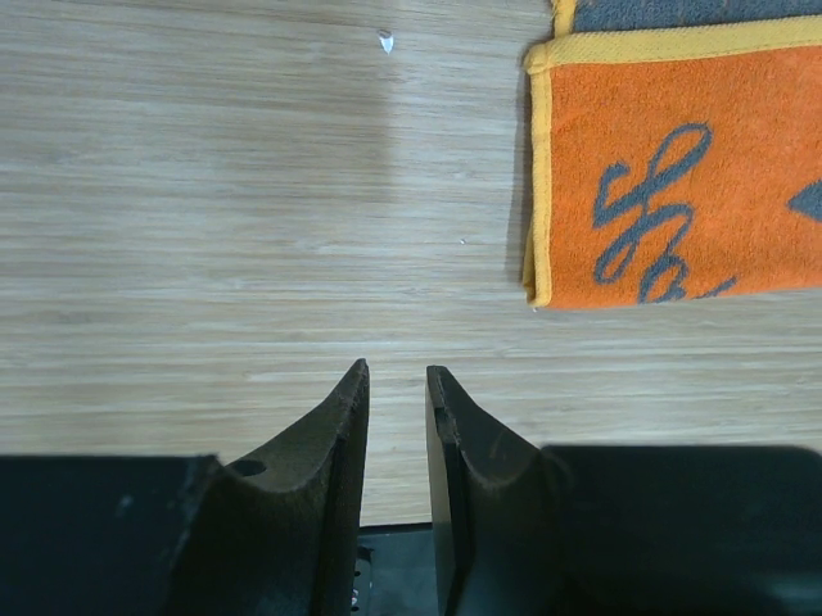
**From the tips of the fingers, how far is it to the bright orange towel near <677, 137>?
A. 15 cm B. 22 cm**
A

